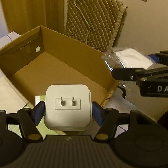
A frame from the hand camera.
the spot at (36,53) distance to camera: 17 inches
z offset the spot at (1,33) from the spot at (54,39): 10 inches
camera range to the white charger seen at (68,108): 5 inches
distance camera to the spot at (99,134): 3 inches
distance the white charger seen at (68,108) to the spot at (54,39): 12 inches
